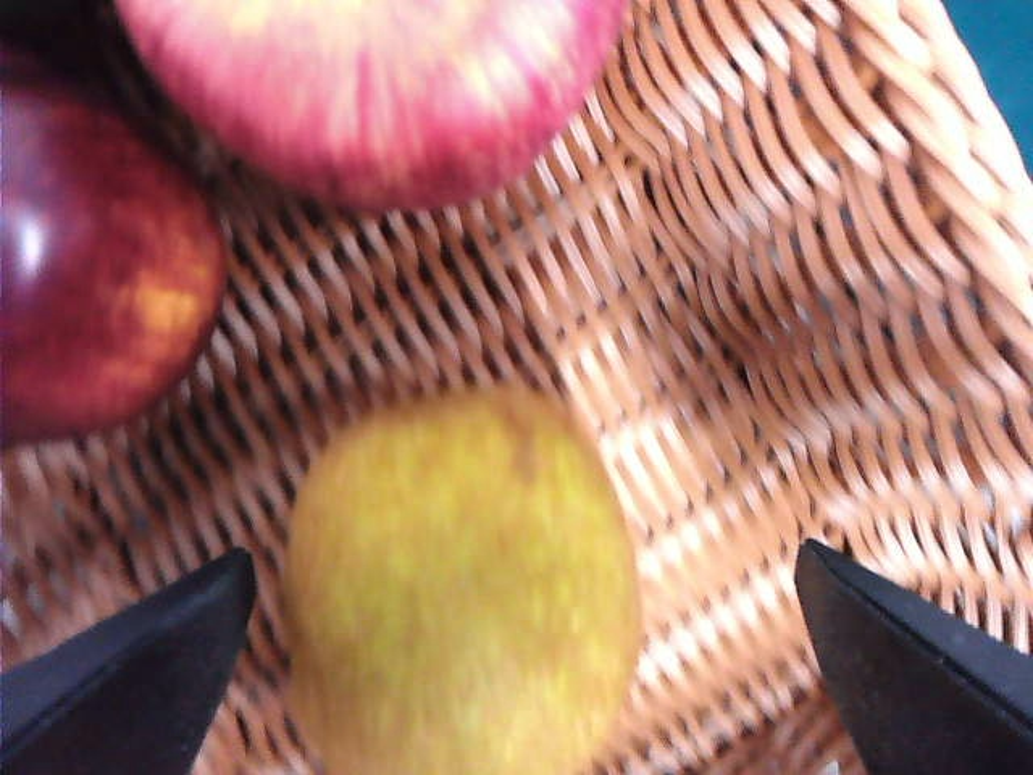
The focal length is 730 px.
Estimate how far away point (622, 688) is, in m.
0.118
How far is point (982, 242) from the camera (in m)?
0.103
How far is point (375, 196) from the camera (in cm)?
9.7
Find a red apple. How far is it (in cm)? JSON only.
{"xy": [373, 83], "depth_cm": 8.4}
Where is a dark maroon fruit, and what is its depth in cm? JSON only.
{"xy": [89, 275], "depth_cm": 10.2}
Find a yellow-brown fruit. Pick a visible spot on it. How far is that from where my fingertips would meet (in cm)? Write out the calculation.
Where the fingertips would meet: at (534, 564), depth ~ 12.3 cm
Yellow-brown fruit: at (464, 583), depth ~ 11.0 cm
Forward = object depth - fingertip depth = 11.0 - 12.3 = -1.3 cm
Right of the fingertips ~ -1.1 cm
Down from the fingertips ~ 0.0 cm
Distance = sqrt(forward**2 + right**2 + down**2) = sqrt((-1.3)**2 + (-1.1)**2 + 0.0**2) = 1.7 cm
